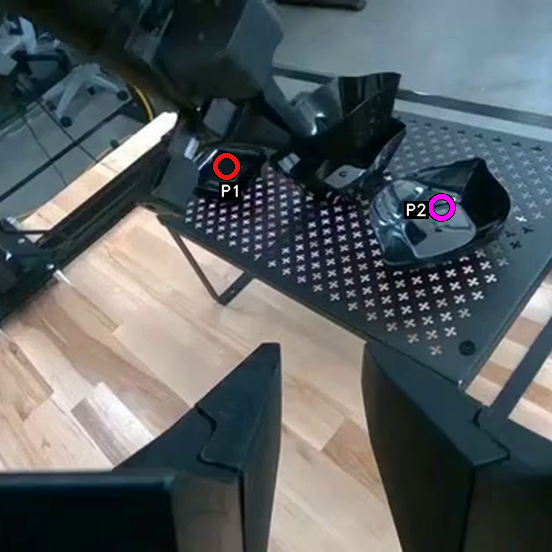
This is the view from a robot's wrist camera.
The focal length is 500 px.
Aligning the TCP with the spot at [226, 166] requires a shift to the left.
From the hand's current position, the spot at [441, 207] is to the right.
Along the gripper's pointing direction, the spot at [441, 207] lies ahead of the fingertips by 22.6 cm.
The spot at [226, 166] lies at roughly 45.2 cm from the camera.
